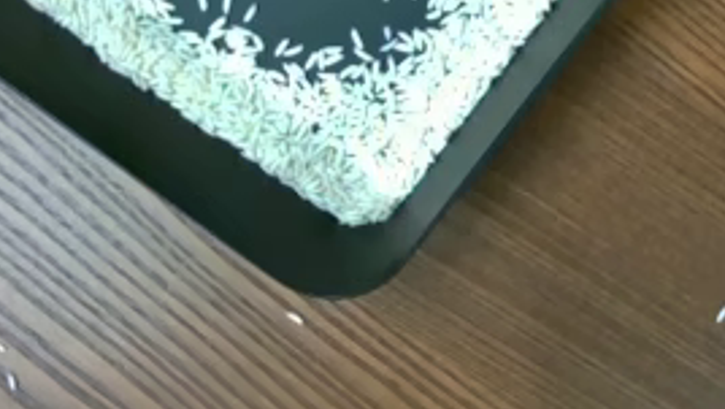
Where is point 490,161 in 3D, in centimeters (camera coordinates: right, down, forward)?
(3.8, -1.3, 25.4)

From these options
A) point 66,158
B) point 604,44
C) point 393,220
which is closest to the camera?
point 604,44

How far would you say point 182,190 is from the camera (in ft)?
0.87

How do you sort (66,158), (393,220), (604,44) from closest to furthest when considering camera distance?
(604,44)
(393,220)
(66,158)

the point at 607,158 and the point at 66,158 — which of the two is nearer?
the point at 607,158

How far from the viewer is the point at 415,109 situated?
0.873 ft

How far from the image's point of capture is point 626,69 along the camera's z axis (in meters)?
0.25

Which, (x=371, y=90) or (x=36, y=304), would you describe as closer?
(x=371, y=90)

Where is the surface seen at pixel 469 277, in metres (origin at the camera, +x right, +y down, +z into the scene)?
(0.035, 0.023, 0.283)

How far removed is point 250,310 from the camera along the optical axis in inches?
11.98

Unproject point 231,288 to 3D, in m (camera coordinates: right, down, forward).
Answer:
(-0.042, 0.028, 0.303)

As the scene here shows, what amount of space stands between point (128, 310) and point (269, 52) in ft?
0.35

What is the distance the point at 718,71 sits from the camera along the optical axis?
24.7cm

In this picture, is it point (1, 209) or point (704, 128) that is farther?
point (1, 209)

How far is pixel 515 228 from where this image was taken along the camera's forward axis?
0.28 metres

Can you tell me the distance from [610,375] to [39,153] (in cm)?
20.1

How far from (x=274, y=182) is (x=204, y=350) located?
7.0cm

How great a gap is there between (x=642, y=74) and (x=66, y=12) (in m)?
0.18

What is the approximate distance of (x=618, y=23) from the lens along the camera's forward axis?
24.9cm

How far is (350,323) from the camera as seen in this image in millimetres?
298

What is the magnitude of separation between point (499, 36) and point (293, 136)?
0.07 meters

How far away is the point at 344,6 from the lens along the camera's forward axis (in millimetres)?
261
